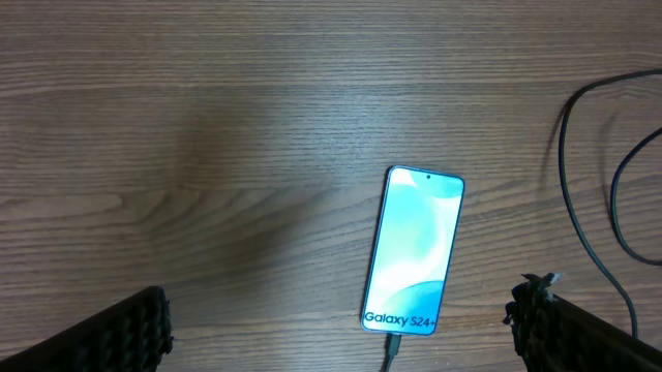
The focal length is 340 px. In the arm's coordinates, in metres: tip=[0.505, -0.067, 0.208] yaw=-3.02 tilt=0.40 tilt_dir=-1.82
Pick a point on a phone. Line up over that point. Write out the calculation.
Phone: at (424, 192)
Going straight down, the gripper lands at: (294, 205)
Error right in the picture ≈ 0.118 m
Error up in the picture ≈ 0.012 m
Picture right, in the arm's axes = (cos(yaw), sin(yaw)) = (cos(-3.02), sin(-3.02)) = (-0.993, -0.121)
Picture up, in the arm's axes = (-sin(yaw), cos(yaw)) = (0.121, -0.993)
Move = error right × picture right + error up × picture up = 0.118 × (-0.993, -0.121) + 0.012 × (0.121, -0.993) = (-0.116, -0.026) m
Target = tip + move = (0.505, -0.067) + (-0.116, -0.026) = (0.389, -0.093) m
Length of the move = √((-0.116)² + (-0.026)²) = 0.119 m
Lined up before moving (within 0.02 m)? 0.119 ≥ 0.02, so no
